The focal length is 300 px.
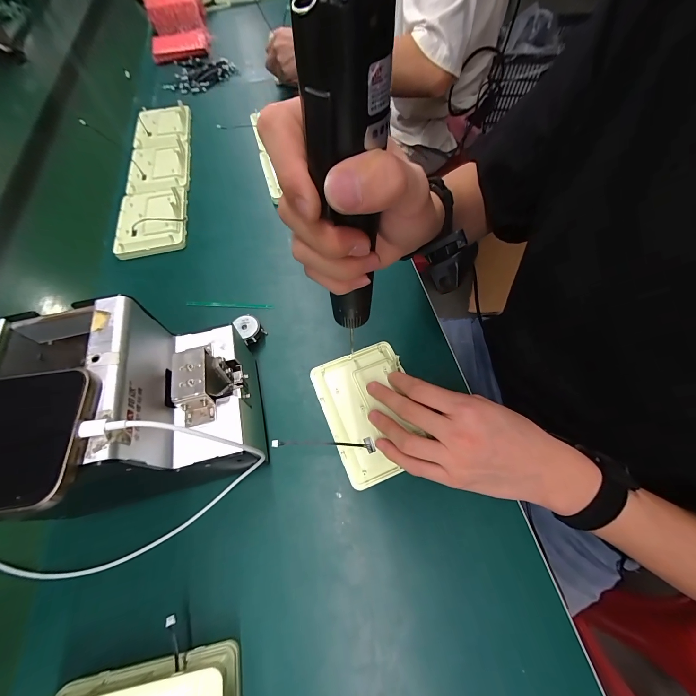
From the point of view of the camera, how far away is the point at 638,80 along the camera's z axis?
0.642ft

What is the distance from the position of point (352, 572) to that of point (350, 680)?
0.07 meters

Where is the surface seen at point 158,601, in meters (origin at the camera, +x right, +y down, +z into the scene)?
(-0.163, 0.218, 0.256)

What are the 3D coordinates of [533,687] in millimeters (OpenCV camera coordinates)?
(141, 258, 226)

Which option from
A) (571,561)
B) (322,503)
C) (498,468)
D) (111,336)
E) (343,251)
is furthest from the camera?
(571,561)

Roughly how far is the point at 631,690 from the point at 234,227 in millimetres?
1281

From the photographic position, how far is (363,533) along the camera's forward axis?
0.27m

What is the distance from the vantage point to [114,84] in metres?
1.10

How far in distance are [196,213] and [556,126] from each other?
19.04 inches

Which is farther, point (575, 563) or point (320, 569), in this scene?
point (575, 563)

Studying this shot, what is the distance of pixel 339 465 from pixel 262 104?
81.9 cm

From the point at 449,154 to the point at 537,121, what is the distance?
672mm

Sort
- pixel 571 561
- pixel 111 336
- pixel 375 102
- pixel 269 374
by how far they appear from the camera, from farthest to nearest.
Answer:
pixel 571 561 → pixel 269 374 → pixel 111 336 → pixel 375 102

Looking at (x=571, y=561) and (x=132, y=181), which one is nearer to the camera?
(x=571, y=561)

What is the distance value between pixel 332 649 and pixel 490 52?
104.0cm

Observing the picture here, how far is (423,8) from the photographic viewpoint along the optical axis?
49.5 centimetres

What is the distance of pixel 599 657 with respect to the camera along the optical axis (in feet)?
2.38

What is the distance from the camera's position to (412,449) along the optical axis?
25.8 cm

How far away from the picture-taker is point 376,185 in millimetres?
134

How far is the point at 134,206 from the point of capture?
0.47 m

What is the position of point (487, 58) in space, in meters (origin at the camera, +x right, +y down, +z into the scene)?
(0.313, -0.649, 0.667)

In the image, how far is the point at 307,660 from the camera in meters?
0.24
